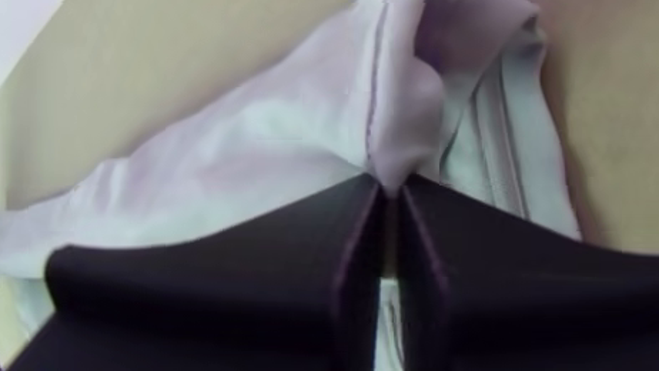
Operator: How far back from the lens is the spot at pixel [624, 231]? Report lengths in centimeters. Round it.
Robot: 14
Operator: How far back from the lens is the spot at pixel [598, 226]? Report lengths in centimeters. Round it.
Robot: 14
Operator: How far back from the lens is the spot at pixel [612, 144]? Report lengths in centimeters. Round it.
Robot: 14
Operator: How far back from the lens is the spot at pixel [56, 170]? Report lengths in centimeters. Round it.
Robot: 40
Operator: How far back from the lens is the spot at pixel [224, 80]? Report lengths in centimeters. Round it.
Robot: 25
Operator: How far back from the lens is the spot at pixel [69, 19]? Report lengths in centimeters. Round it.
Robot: 39
